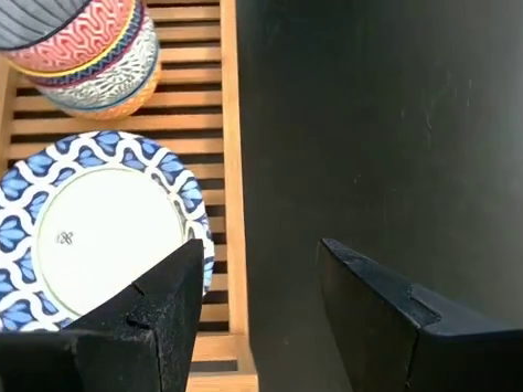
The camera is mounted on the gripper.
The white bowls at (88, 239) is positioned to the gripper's left.
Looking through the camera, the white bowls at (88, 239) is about 313 millimetres away.
